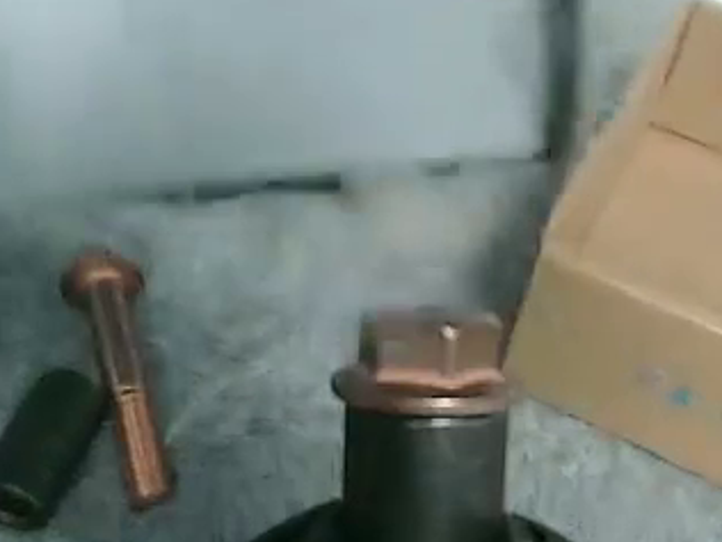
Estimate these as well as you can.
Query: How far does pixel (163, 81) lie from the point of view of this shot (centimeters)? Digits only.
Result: 36
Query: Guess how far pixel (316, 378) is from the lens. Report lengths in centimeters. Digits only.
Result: 27
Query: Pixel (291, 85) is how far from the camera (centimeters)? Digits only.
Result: 37
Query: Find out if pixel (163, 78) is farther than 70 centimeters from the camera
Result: No
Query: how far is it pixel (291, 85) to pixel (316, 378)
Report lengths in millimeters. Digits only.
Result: 133
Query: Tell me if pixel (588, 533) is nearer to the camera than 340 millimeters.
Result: Yes
